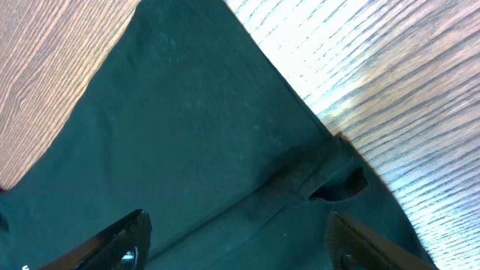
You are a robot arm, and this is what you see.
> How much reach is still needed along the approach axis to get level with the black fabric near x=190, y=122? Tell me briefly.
0.121 metres in the pointing direction.
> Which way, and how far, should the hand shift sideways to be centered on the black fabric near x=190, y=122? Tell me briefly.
0.041 metres to the left, more or less.
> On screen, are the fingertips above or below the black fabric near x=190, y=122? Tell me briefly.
In the camera image, the fingertips are below the black fabric near x=190, y=122.
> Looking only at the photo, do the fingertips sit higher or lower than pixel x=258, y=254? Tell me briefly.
The fingertips are higher in the photo.
